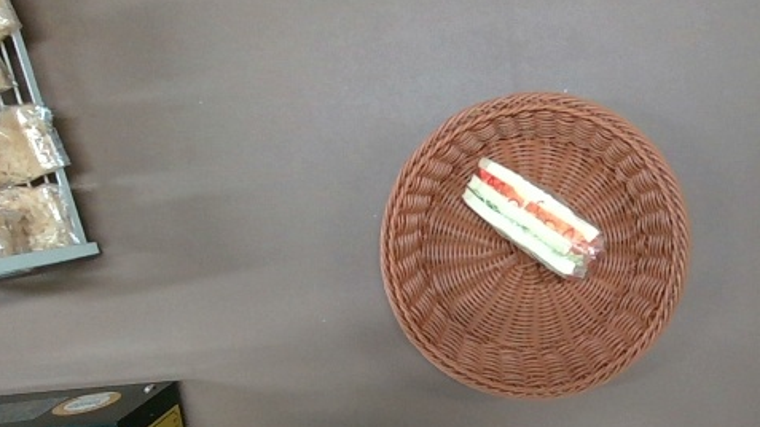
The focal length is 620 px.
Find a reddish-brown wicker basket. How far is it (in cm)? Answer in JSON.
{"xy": [507, 327], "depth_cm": 64.6}
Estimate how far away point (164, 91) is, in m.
0.62
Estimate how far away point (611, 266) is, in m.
0.63
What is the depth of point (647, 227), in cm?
61.2
